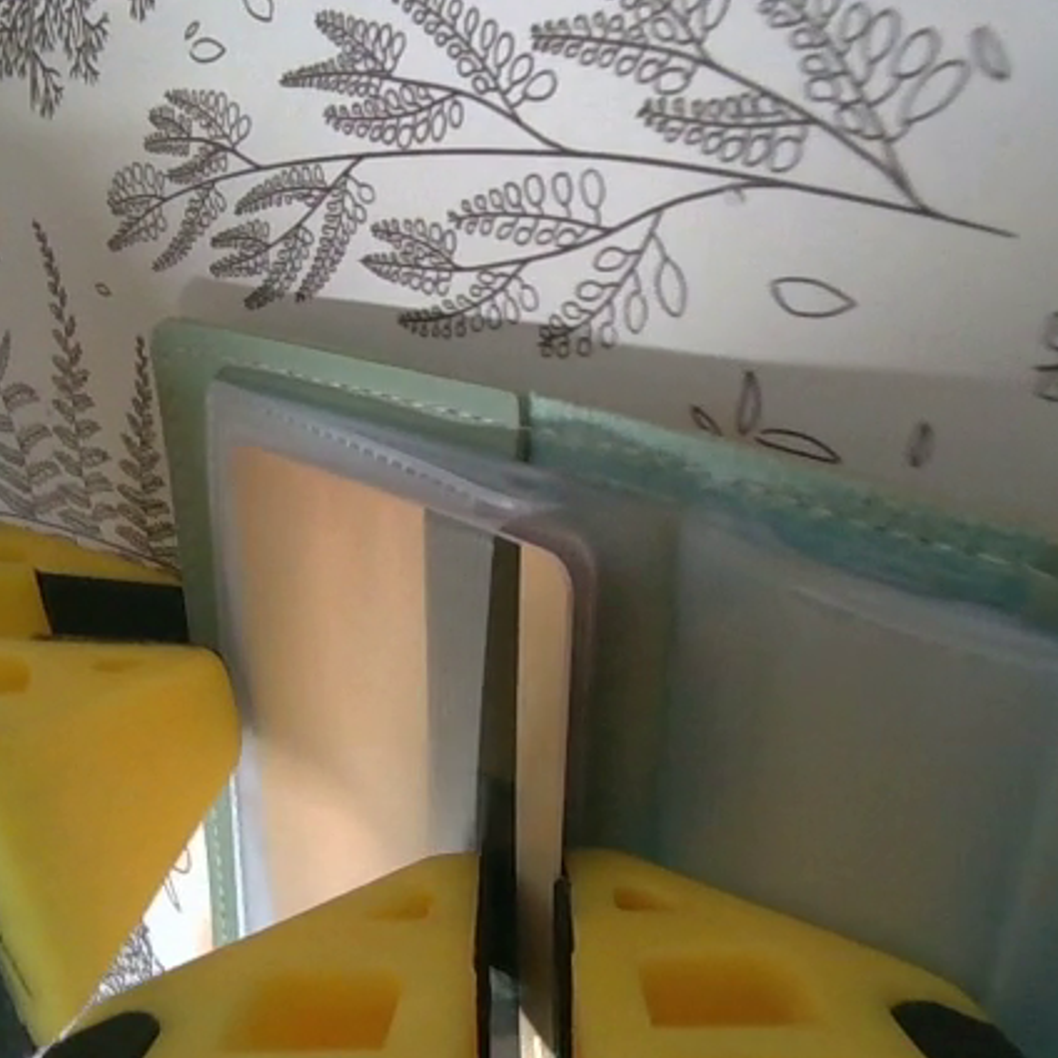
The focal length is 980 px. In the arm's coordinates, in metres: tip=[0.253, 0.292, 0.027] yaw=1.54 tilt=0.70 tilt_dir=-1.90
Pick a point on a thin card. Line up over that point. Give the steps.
Thin card: pixel (542, 752)
Going straight down, the gripper lands at: (521, 897)
Offset right in the picture ≈ 0.004 m
Offset up in the picture ≈ 0.016 m
Picture right, in the arm's axes = (cos(yaw), sin(yaw)) = (cos(1.54), sin(1.54)) = (0.031, 1.000)
Picture up, in the arm's axes = (-sin(yaw), cos(yaw)) = (-1.000, 0.031)
Move = offset right × picture right + offset up × picture up = 0.004 × (0.031, 1.000) + 0.016 × (-1.000, 0.031) = (-0.016, 0.004) m
New position = tip + move = (0.253, 0.292) + (-0.016, 0.004) = (0.237, 0.296) m
Distance to move = √((-0.016)² + 0.004²) = 0.016 m
Lined up already (within 0.02 m)? 0.016 < 0.02, so yes
